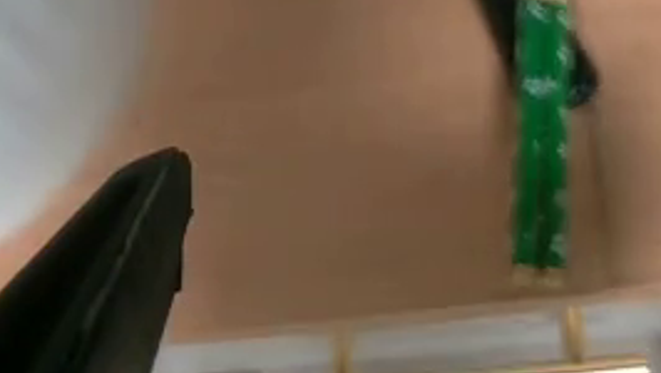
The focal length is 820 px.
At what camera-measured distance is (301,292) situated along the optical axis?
231 mm

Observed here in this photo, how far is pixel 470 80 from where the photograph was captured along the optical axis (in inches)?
9.62

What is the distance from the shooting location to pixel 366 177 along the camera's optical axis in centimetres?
23.9

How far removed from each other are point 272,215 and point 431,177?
0.05m

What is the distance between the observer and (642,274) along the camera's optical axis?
213mm

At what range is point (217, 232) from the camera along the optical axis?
0.793ft

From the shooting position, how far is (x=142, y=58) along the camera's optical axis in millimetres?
265

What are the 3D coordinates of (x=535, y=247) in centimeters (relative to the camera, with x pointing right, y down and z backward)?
(5.5, 1.6, -21.0)

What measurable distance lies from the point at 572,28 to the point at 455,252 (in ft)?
0.25

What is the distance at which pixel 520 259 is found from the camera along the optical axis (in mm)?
211

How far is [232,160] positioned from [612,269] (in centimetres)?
11.5

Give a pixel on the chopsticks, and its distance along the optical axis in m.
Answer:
[542,50], 0.227 m

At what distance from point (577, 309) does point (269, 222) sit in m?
0.09

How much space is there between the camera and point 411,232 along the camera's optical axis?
9.09 inches

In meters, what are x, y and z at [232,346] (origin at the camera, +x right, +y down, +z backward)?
(-0.026, 0.046, -0.238)
